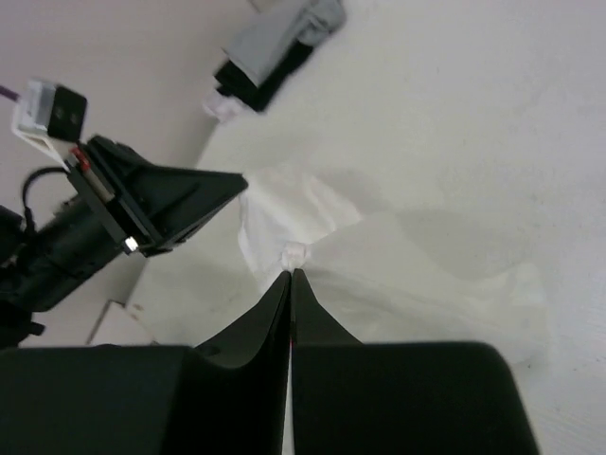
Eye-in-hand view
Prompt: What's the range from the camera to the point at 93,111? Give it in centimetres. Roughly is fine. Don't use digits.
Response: sixty-seven centimetres

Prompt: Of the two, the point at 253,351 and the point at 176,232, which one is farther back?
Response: the point at 176,232

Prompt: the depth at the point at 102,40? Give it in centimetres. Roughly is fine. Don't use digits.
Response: sixty-six centimetres

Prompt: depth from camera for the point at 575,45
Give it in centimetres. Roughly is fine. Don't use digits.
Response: thirty-eight centimetres

